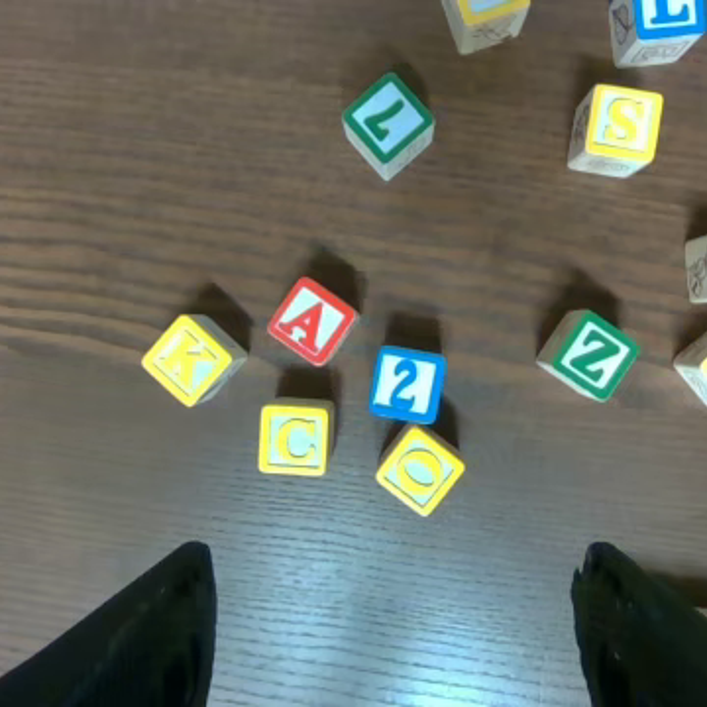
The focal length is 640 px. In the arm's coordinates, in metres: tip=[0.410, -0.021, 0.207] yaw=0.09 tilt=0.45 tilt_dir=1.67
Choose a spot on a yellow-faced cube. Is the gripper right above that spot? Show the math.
Yellow-faced cube: pixel (421, 468)
Where the gripper would land: (387, 420)
Offset right in the image ~ 0.014 m
Offset up in the image ~ -0.017 m
Image right, in the arm's axes = (cos(yaw), sin(yaw)) = (cos(0.09), sin(0.09)) = (0.996, 0.090)
Image up, in the arm's axes = (-sin(yaw), cos(yaw)) = (-0.090, 0.996)
Move = offset right * image right + offset up * image up = 0.014 * (0.996, 0.090) + (-0.017) * (-0.090, 0.996) = (0.015, -0.016) m
New position = tip + move = (0.410, -0.021) + (0.015, -0.016) = (0.425, -0.037) m
Length of the move = sqrt(0.015**2 + (-0.016)**2) = 0.022 m
Lined up (within 0.02 m)? 0.022 >= 0.02, so no
